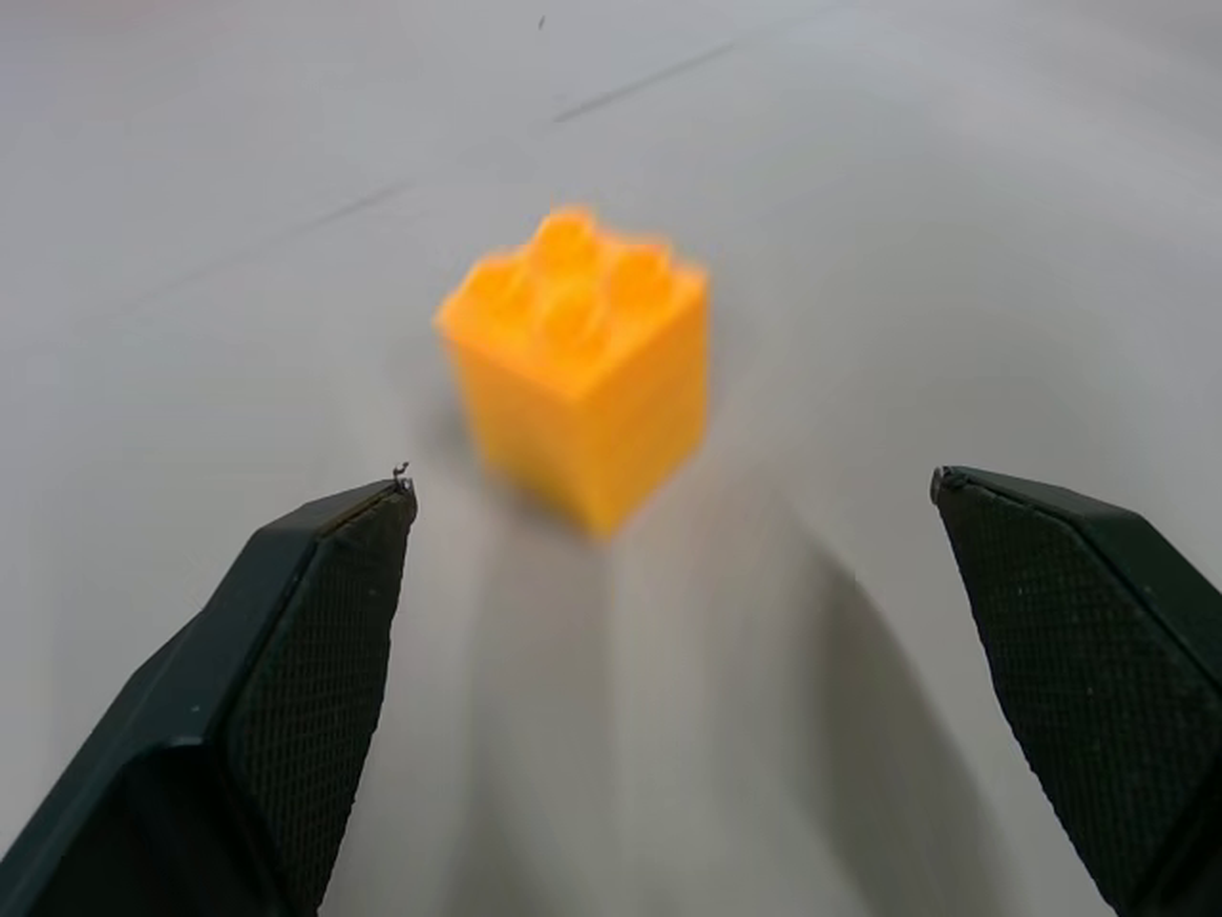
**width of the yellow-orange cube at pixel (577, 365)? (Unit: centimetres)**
5.0 centimetres

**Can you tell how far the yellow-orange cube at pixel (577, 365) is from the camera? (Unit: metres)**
0.109 metres

